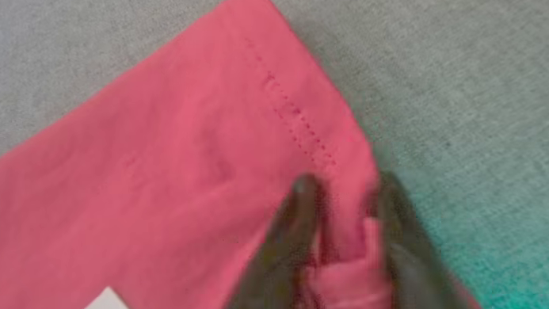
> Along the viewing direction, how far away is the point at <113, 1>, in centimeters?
19 cm
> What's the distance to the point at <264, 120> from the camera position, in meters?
0.11 m
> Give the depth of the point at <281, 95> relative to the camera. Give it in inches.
5 in
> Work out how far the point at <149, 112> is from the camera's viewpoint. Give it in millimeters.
133 mm
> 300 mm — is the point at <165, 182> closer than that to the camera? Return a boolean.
true
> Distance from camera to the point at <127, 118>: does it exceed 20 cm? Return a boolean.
false
